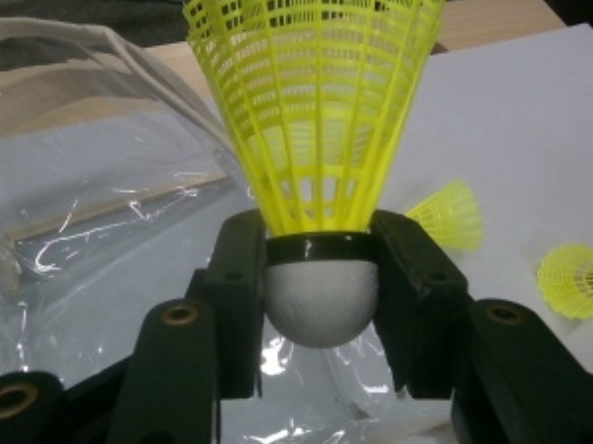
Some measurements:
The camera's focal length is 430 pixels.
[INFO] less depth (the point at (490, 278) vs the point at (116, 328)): point at (116, 328)
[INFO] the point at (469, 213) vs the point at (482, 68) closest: point at (469, 213)
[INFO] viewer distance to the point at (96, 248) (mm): 335
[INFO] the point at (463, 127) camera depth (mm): 479
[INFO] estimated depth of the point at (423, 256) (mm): 85
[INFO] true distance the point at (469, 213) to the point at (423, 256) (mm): 299
